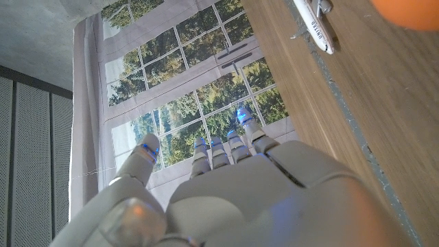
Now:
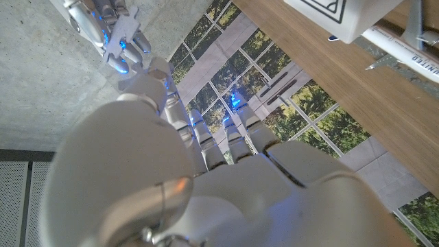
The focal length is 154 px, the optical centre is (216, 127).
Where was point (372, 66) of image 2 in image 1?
[294, 36]
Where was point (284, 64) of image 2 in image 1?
[246, 36]
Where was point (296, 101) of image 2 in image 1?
[246, 73]
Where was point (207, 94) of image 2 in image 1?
[168, 39]
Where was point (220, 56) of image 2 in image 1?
[192, 5]
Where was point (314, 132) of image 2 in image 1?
[251, 103]
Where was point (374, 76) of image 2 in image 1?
[296, 51]
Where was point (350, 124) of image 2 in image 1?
[278, 103]
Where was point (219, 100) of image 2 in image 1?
[178, 50]
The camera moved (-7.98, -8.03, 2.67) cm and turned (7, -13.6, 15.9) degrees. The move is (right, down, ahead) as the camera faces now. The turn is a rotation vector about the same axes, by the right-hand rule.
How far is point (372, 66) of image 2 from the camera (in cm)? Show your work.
Same point in image 1: (294, 36)
Lens distortion: small, but non-square pixels can throw off triangulation
Depth by eye ≈ 24.9 cm
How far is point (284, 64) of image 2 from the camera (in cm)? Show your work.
Same point in image 1: (246, 36)
Lens distortion: small, but non-square pixels can throw off triangulation
Depth by eye ≈ 58.9 cm
